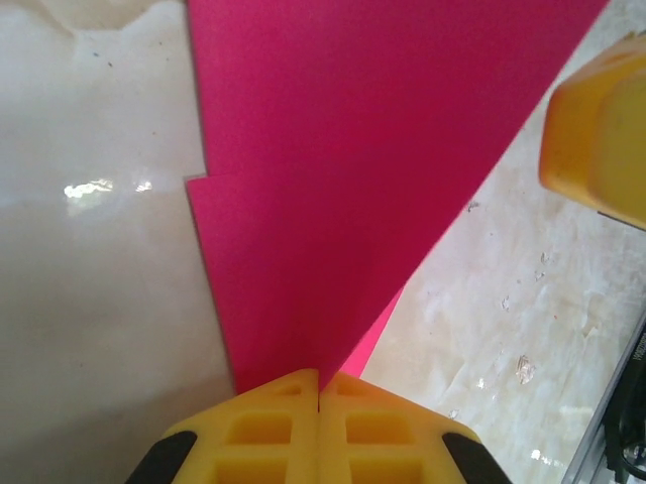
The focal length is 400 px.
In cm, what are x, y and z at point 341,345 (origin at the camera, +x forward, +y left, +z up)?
(9.5, -0.6, -2.4)

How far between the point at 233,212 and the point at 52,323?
0.038 metres

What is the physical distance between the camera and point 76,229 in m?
0.067

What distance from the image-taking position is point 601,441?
29.5 centimetres

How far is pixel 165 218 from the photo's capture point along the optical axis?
7.6 cm

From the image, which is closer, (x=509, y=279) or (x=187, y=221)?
(x=187, y=221)

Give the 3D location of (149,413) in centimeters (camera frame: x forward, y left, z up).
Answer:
(7.6, 3.2, -3.3)

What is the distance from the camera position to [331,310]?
0.095m

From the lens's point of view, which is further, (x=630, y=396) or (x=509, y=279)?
(x=630, y=396)

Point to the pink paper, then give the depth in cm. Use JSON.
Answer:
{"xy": [353, 151], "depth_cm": 10.1}

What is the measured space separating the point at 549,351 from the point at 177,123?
0.220 metres

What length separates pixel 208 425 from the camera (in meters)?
0.066

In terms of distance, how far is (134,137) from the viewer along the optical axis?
0.236ft

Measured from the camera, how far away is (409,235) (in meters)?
0.097

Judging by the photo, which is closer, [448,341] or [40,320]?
[40,320]

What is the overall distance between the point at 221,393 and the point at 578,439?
274 mm

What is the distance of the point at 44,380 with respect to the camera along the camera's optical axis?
65mm
